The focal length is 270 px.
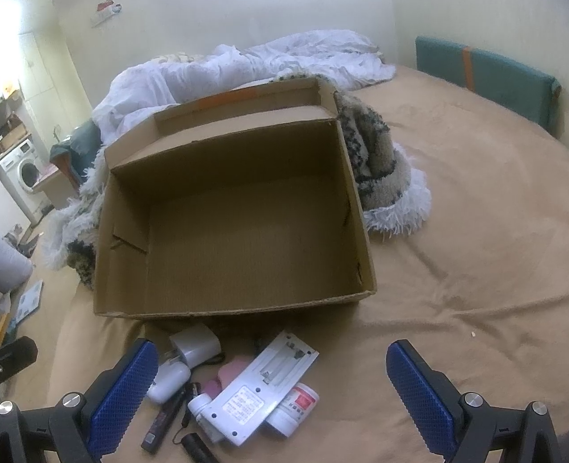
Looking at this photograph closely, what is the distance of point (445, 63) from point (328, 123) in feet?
4.103

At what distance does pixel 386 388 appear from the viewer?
209 mm

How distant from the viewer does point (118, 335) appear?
298 mm

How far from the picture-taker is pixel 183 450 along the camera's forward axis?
18.6 centimetres

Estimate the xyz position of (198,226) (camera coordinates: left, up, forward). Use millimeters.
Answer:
(114, 8, 356)

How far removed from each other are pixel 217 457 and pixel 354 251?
0.242 metres

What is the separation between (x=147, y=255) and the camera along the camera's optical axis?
0.351 meters

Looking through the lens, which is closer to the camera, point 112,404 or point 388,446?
point 112,404

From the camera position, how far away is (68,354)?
0.928ft

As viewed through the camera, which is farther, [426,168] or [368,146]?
[426,168]

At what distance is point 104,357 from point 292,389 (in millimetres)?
250

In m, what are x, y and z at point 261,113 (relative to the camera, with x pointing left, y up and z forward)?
(0.030, 0.168, 0.367)

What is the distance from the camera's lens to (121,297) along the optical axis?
0.929 feet

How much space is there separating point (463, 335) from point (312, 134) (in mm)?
267

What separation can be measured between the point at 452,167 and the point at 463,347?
1.192ft

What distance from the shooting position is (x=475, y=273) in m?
0.278

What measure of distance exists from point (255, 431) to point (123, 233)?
0.273 m

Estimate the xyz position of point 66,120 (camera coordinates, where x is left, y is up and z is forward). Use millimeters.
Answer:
(2591, 1468, 2378)

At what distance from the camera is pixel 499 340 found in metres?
0.211

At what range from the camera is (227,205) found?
360 millimetres

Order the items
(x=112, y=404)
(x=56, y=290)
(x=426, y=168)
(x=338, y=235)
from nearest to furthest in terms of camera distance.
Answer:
(x=112, y=404) → (x=338, y=235) → (x=426, y=168) → (x=56, y=290)

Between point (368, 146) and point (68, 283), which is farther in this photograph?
point (68, 283)

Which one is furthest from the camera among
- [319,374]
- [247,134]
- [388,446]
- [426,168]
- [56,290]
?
[56,290]
